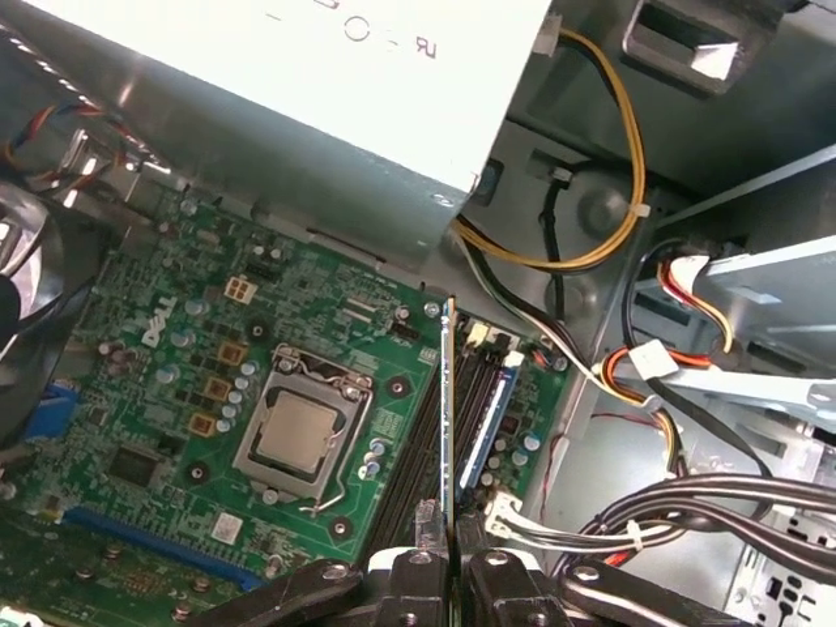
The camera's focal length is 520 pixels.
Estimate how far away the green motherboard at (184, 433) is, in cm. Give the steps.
True size: about 16.5 cm
Edge pixels: (59, 381), (374, 512)
Size in the image = sqrt((374 - 59)^2 + (512 - 381)^2) = 341 px
Depth = focal length * true size / size in the image = 520 * 16.5 / 341 = 25.2 cm
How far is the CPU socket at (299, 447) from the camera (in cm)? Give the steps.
True size: about 7.1 cm
Edge pixels: (280, 499), (332, 363)
Size in the image = sqrt((332 - 280)^2 + (499 - 363)^2) = 146 px
Depth = focal length * true size / size in the image = 520 * 7.1 / 146 = 25.3 cm
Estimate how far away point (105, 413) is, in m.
0.25
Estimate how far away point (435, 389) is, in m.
0.26
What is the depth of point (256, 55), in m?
0.12
